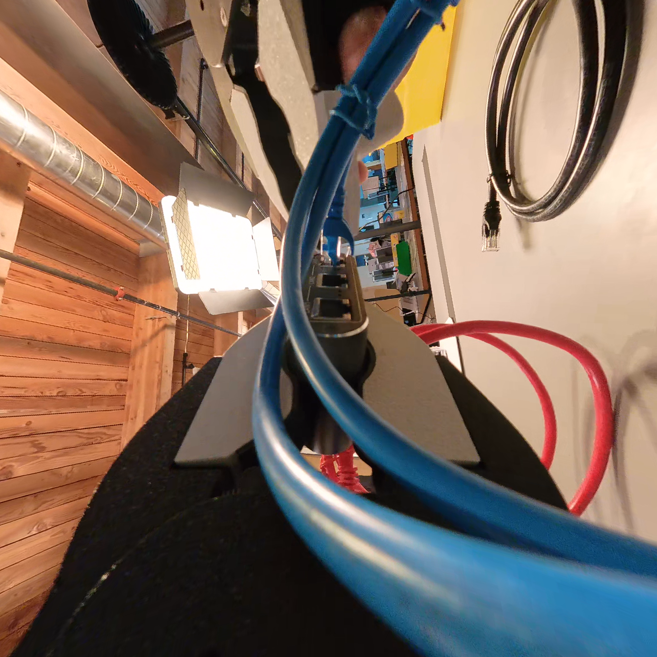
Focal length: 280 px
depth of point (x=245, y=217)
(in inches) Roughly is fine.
About 31 in.
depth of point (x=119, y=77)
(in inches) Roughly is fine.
About 65 in.
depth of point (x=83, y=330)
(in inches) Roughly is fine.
About 90 in.
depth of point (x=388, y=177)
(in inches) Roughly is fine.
About 192 in.
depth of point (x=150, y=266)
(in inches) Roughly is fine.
About 112 in.
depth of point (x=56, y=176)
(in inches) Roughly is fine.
About 62 in.
